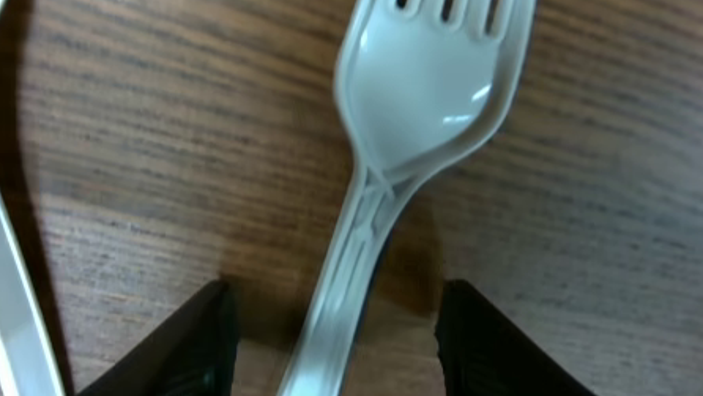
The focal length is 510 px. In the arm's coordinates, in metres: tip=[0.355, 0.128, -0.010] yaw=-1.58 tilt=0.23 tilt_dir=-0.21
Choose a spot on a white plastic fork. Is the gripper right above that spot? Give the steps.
White plastic fork: at (427, 68)
Where the gripper would land: (337, 295)
Gap right in the picture ≈ 0.015 m
Gap up in the picture ≈ 0.043 m
Picture right, in the arm's axes = (cos(yaw), sin(yaw)) = (cos(-1.58), sin(-1.58)) = (-0.009, -1.000)
Picture up, in the arm's axes = (-sin(yaw), cos(yaw)) = (1.000, -0.009)
Move = gap right × picture right + gap up × picture up = 0.015 × (-0.009, -1.000) + 0.043 × (1.000, -0.009) = (0.043, -0.015) m
Target = tip + move = (0.355, 0.128) + (0.043, -0.015) = (0.398, 0.113) m
Length of the move = √(0.043² + (-0.015)²) = 0.046 m
Lined up (within 0.02 m)? 0.046 ≥ 0.02, so no
